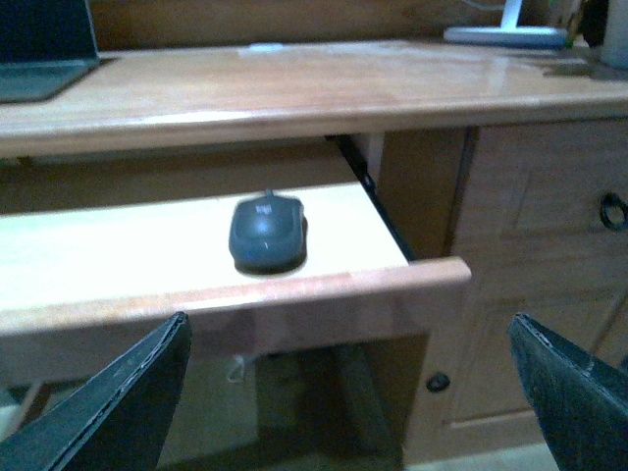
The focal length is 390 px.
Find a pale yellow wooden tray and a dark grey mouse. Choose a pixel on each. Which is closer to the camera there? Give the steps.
Pale yellow wooden tray: at (119, 246), depth ~ 32.0 cm
Dark grey mouse: at (267, 233), depth ~ 27.6 cm
Comparison: 27.6 < 32.0
Closer to the camera: dark grey mouse
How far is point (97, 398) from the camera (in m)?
0.069
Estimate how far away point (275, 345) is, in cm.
25.5
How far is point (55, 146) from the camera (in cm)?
34.2
